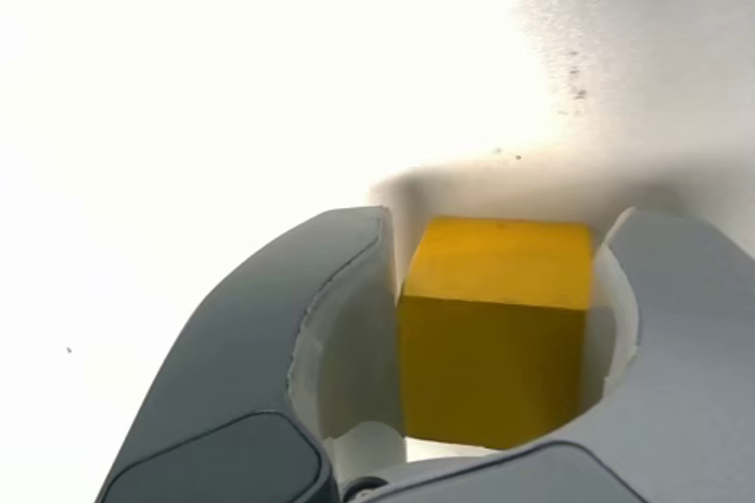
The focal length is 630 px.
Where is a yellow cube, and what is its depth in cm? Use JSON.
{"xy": [496, 293], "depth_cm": 12.5}
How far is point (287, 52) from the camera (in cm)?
14.9
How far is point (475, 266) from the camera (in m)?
0.134
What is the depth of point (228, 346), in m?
0.086
